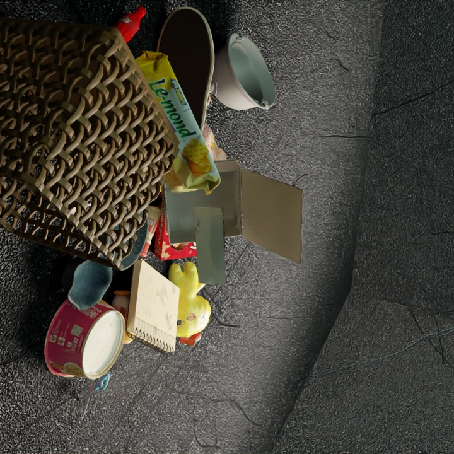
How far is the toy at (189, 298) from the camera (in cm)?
144.5
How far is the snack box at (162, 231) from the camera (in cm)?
132.8
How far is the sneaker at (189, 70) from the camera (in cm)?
119.2
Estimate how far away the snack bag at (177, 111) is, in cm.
95.2
